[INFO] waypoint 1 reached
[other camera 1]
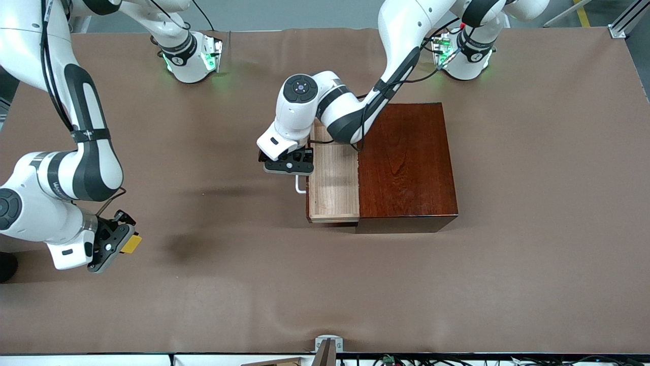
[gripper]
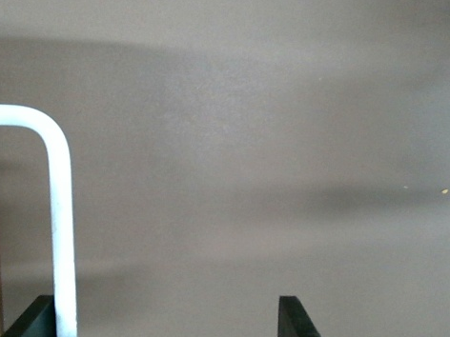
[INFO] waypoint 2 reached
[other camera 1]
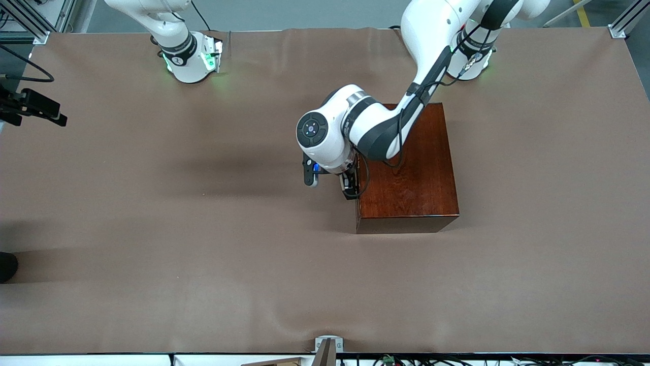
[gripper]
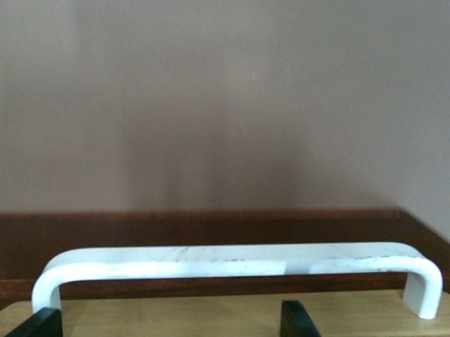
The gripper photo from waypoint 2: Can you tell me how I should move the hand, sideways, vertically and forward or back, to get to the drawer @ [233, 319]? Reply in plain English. 2.7cm to the right, 0.5cm up and 0.9cm back, gripper frame.
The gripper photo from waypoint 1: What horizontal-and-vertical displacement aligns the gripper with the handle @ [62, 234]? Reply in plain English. Go 3.4cm to the left and 4.8cm up.
